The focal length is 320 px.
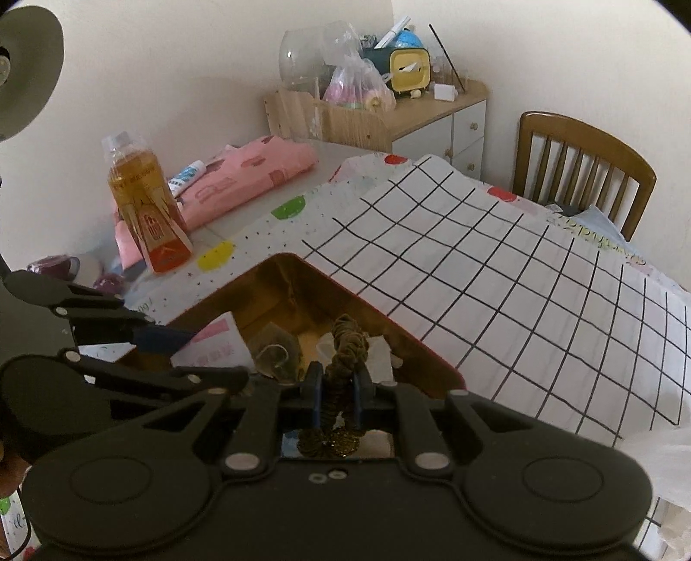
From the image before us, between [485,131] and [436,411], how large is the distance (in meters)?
1.090

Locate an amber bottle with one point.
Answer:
(144,207)

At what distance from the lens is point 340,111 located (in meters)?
0.529

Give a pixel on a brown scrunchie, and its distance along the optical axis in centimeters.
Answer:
(346, 345), 13.7 centimeters

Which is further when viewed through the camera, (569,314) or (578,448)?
(569,314)

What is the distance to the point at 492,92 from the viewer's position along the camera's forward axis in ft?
2.562

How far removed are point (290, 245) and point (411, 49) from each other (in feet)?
2.289

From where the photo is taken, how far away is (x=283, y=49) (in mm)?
522

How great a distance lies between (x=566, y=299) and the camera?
0.847 ft

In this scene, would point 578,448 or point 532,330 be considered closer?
point 578,448

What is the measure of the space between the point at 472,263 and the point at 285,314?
0.621ft

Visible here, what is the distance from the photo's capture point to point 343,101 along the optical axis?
557 millimetres

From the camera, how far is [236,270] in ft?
1.122

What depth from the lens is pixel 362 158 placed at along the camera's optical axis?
1.557ft

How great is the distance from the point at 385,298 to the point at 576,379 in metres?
0.186

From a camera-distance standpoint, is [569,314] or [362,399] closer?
[362,399]

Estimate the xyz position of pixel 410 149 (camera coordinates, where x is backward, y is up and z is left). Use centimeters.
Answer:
(-58.0, 28.6, -13.9)

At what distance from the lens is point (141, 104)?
1.468 feet

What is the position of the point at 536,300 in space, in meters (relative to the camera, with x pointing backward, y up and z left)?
(-0.262, -0.006, -0.184)
